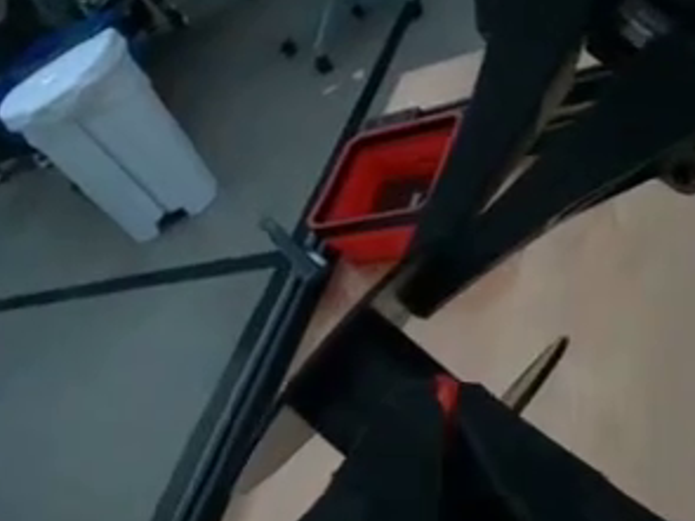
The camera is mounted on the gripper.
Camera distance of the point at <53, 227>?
Roughly 3.26 metres.
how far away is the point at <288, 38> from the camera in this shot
Roughly 3.35 metres.
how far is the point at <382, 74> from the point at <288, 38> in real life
Roughly 0.85 metres.
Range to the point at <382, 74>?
Roughly 2.66 metres.
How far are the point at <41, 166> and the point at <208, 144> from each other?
Roughly 1.30 metres.
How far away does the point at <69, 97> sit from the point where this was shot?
Roughly 2.29 metres.
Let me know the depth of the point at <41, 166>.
Roughly 3.89 metres.
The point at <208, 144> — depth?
Roughly 3.03 metres.
